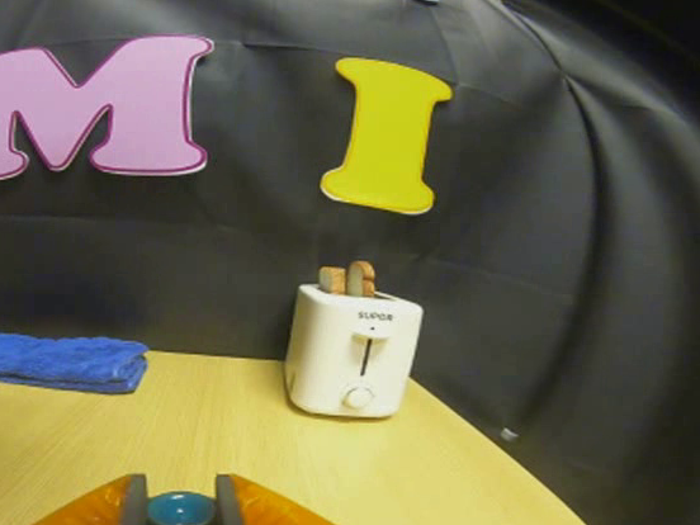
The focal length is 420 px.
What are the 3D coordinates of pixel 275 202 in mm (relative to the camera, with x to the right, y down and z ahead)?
(-101, -98, 570)

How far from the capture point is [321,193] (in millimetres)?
586

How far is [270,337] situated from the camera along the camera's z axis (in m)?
0.599

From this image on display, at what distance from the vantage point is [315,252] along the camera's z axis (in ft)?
1.969

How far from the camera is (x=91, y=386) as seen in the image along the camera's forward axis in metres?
0.374

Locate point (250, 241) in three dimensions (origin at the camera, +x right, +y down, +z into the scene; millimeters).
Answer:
(-141, -35, 570)

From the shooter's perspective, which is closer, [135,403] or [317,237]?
[135,403]

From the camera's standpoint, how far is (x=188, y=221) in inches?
21.18

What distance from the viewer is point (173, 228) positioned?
53.2 cm

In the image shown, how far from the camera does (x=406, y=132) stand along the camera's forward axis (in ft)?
1.981

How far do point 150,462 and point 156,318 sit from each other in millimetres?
329

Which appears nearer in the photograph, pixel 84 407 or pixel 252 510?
pixel 252 510

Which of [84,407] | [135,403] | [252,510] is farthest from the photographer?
[135,403]

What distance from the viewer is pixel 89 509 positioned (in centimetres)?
7.8

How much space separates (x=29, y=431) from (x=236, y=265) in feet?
1.249

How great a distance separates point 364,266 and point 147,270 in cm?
30.6

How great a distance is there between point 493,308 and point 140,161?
610 mm
